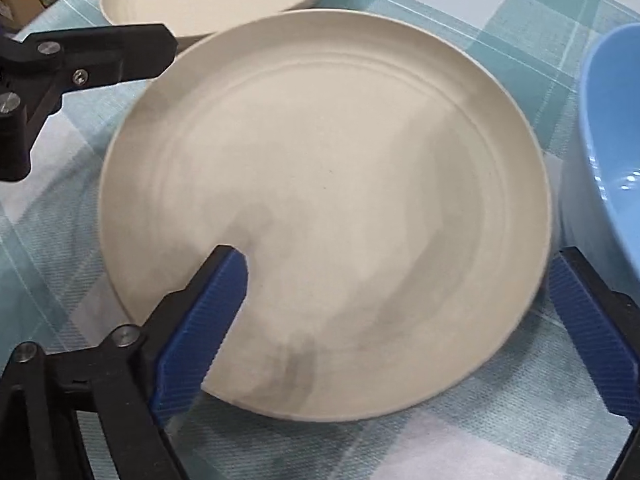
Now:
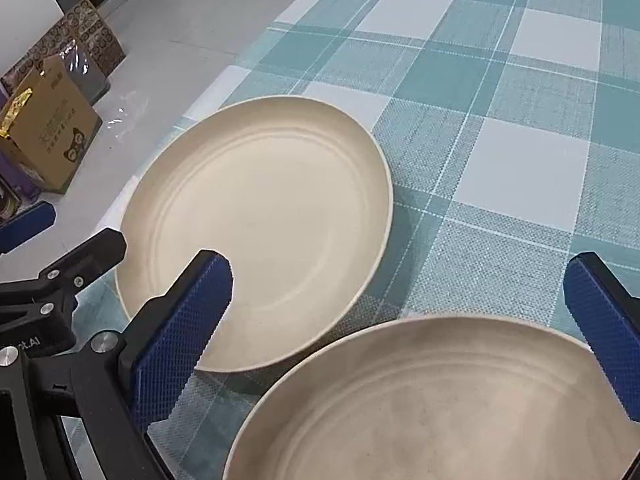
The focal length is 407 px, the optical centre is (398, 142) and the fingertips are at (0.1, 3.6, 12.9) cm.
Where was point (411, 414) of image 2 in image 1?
[309, 99]
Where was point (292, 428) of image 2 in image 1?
[203, 91]
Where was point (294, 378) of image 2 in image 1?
[226, 37]
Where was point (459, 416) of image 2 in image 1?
[351, 108]
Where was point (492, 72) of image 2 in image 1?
out of view
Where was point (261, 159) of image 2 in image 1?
out of view
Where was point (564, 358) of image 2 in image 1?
[454, 77]
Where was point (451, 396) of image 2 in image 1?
[348, 90]
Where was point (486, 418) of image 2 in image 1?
[374, 114]
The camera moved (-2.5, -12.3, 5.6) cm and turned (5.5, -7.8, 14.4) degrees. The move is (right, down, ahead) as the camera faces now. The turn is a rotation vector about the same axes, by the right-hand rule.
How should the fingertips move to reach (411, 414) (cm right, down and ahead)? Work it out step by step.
Match in image 1: (309, 99)
Lens distortion: too large to triangulate
Estimated depth ≈ 16.1 cm
Right of the camera ≈ 0.6 cm
Down from the camera ≈ 12.9 cm
From the fingertips = (right, down, depth) − fingertips = (0.6, 12.9, 16.1) − (0.1, 3.6, 12.9) = (0.5, 9.3, 3.2) cm
Between the fingers? no
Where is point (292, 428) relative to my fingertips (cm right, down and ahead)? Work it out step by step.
Match in image 1: (203, 91)
Lens distortion: too large to triangulate
Estimated depth ≈ 15.5 cm
Right of the camera ≈ -5.1 cm
Down from the camera ≈ 13.7 cm
From the fingertips = (right, down, depth) − fingertips = (-5.1, 13.7, 15.5) − (0.1, 3.6, 12.9) = (-5.2, 10.1, 2.6) cm
Between the fingers? no
